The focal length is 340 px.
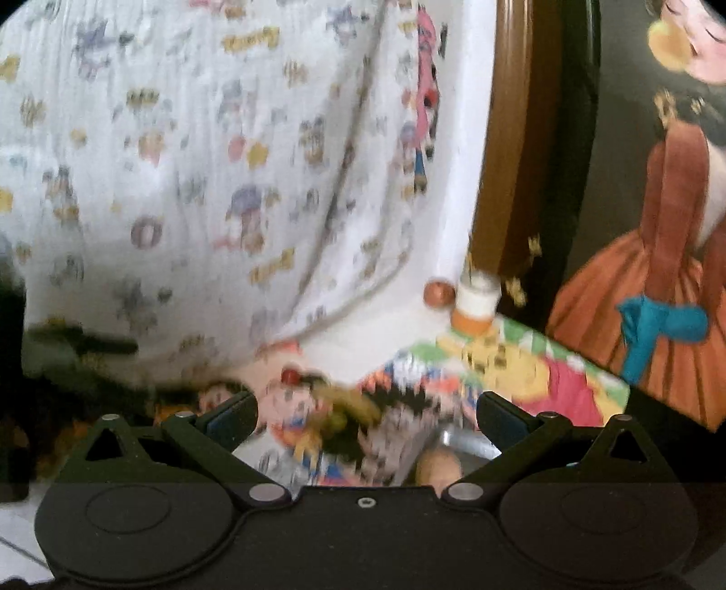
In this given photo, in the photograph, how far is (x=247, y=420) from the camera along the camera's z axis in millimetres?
115

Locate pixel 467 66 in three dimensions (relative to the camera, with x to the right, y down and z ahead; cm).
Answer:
(20.6, -50.3, 54.0)

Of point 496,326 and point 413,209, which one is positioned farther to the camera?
point 496,326

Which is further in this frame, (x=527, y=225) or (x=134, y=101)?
(x=527, y=225)

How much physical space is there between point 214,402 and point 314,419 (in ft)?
0.48

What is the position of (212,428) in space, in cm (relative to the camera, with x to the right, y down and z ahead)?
(-4.7, 3.6, 9.2)

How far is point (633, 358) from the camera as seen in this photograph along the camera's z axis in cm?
64.2

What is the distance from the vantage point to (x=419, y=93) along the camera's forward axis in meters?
0.49

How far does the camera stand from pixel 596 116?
548mm

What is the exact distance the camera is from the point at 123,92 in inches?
8.46

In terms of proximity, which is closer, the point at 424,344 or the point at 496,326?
the point at 424,344

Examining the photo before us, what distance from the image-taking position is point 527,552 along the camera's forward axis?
38 mm

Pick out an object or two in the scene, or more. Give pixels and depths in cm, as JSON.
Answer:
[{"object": "red fruit", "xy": [289, 376], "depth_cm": 46.7}, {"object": "banana", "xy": [354, 400], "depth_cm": 42.5}, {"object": "tray", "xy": [472, 443], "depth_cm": 39.8}]

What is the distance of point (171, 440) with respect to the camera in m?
0.07

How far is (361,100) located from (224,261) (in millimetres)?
293

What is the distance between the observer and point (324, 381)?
493 millimetres

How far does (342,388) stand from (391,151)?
36.3cm

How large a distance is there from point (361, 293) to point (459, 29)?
589mm
